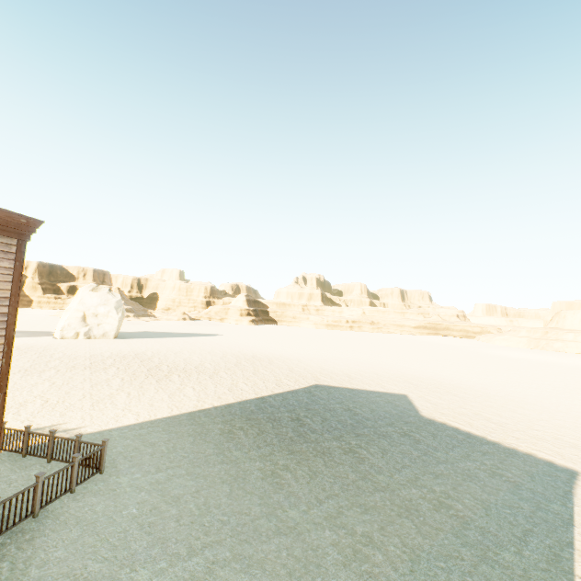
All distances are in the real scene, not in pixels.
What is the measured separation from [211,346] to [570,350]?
67.5 m

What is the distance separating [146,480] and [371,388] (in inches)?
677

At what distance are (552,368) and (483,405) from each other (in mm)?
32606

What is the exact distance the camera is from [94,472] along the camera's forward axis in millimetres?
8919

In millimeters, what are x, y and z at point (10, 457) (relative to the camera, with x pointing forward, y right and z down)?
(9713, -9244, 5551)

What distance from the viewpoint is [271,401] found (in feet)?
57.6

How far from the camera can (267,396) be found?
60.4 ft

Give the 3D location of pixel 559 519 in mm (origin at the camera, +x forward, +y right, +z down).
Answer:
(8472, 7816, 6698)

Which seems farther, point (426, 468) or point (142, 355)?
point (142, 355)

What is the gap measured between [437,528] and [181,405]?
41.1ft

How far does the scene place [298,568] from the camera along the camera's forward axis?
627cm

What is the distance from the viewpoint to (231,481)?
30.3 ft

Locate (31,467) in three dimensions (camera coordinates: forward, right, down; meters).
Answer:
(9.23, -8.13, 5.60)

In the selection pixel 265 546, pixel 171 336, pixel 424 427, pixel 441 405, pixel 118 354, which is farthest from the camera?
pixel 171 336

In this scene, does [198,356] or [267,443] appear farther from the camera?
[198,356]

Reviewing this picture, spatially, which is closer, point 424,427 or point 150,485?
point 150,485

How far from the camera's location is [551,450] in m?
13.3

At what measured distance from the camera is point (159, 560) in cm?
623

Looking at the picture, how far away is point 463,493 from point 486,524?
1431mm

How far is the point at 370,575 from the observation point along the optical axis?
20.4ft

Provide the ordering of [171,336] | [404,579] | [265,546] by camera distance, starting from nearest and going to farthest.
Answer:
[404,579], [265,546], [171,336]

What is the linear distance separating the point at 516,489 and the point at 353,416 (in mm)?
7317

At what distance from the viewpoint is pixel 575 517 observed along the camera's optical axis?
341 inches
